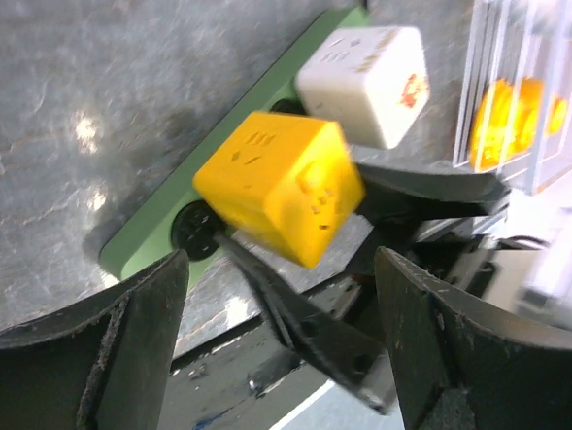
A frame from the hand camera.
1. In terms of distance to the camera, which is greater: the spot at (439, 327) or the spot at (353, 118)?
The spot at (353, 118) is further.
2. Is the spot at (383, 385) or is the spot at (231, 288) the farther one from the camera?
The farther one is the spot at (231, 288).
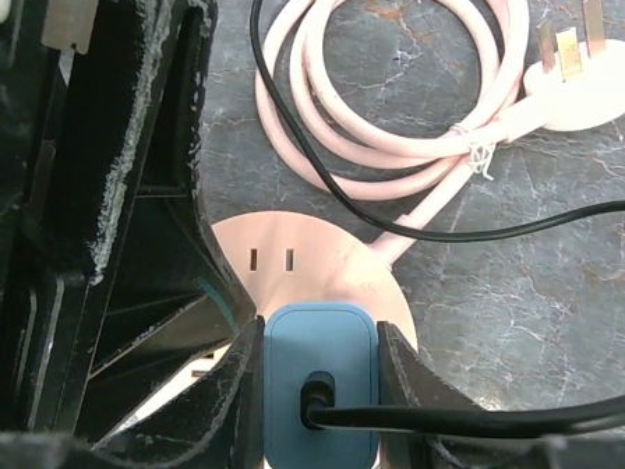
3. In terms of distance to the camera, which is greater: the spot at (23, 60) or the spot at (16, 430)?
The spot at (16, 430) is further.
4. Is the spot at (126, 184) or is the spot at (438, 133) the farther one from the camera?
The farther one is the spot at (438, 133).
